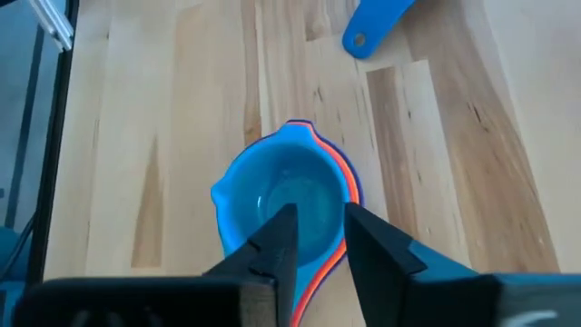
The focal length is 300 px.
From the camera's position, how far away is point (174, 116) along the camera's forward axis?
0.887 ft

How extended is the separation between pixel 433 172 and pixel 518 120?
62 millimetres

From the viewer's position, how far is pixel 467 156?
191 millimetres

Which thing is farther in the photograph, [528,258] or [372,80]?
[372,80]

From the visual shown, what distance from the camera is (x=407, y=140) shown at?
0.205 m

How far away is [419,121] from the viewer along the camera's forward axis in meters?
0.205

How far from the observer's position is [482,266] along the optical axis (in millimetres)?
175

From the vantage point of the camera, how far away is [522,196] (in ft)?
0.581

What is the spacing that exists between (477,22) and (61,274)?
0.406 metres

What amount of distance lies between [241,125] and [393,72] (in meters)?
0.127

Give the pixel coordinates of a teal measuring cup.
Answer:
(286, 200)

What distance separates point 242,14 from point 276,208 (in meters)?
0.189

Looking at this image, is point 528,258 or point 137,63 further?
point 137,63

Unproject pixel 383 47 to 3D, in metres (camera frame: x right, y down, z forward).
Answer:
(0.067, -0.090, 0.225)

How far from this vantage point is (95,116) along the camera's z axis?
0.301 m

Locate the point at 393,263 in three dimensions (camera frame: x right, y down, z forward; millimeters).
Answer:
(22, 22, 65)

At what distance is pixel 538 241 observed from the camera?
170 mm

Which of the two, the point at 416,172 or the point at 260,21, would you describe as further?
the point at 260,21
